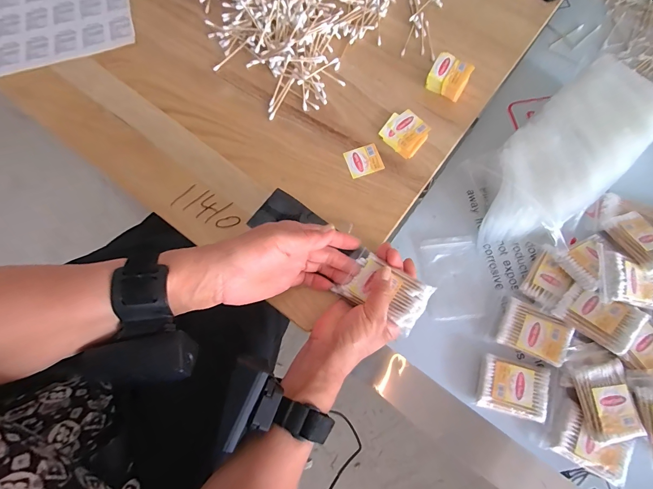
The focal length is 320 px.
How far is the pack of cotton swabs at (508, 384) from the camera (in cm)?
36.9
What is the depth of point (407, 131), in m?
0.413
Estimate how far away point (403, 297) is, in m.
0.334
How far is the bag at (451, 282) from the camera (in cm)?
41.6
